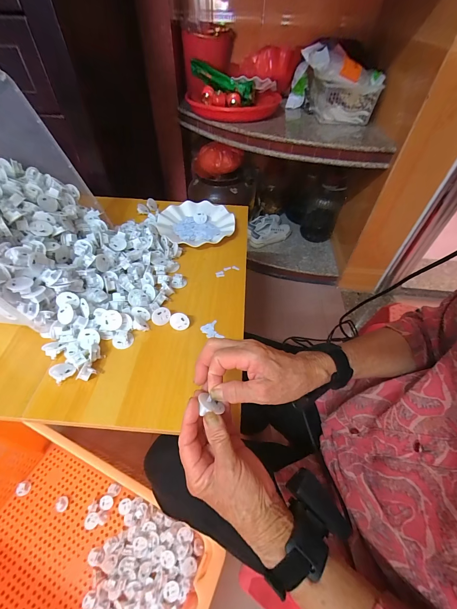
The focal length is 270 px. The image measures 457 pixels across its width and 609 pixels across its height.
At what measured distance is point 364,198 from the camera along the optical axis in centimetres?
104.4

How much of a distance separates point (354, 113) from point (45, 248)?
1041mm

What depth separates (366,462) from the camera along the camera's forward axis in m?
0.32

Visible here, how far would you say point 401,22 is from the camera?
1014 millimetres

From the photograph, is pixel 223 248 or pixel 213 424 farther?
pixel 223 248

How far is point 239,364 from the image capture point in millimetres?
289

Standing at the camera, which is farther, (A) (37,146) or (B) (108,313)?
(A) (37,146)

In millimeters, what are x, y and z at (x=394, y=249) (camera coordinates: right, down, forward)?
(663, -218, 1063)

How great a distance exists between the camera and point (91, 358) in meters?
0.40

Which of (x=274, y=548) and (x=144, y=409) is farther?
(x=144, y=409)

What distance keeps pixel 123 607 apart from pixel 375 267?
129.9 cm

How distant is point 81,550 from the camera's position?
0.64m

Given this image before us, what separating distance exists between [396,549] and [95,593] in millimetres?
669

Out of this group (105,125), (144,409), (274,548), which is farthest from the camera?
(105,125)

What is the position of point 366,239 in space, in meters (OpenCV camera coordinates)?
(0.539, -0.254, 1.045)

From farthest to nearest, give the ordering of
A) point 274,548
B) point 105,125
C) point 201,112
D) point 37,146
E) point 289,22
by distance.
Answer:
point 289,22
point 105,125
point 201,112
point 37,146
point 274,548

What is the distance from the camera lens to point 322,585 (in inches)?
9.21

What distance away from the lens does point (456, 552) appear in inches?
7.99

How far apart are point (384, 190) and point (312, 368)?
0.87m

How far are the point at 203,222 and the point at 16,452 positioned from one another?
0.74 metres

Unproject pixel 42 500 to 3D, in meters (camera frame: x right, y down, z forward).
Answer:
(-0.484, 0.511, 0.696)

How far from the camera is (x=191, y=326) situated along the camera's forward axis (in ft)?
1.53

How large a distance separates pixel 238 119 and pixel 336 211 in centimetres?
61.0
